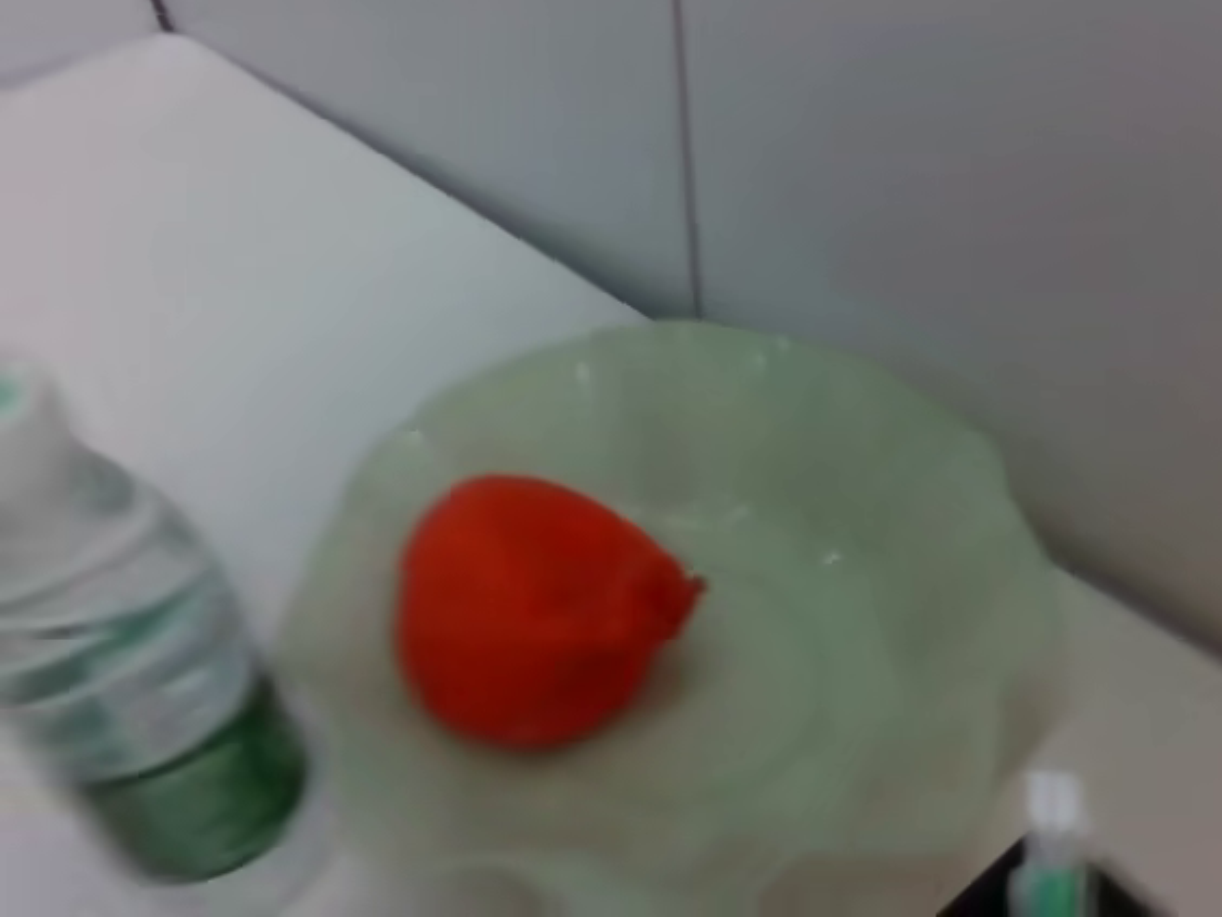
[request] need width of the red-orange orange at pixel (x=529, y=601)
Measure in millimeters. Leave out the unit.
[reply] 80
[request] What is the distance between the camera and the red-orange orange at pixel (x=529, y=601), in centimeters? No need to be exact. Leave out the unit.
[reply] 36
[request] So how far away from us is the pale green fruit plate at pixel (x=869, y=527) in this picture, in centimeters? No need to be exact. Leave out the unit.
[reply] 43
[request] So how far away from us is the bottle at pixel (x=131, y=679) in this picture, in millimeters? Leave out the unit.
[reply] 292
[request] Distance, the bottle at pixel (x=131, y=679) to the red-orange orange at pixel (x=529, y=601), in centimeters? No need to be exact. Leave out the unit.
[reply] 10
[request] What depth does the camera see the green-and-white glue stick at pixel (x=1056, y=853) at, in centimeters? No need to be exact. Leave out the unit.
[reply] 26
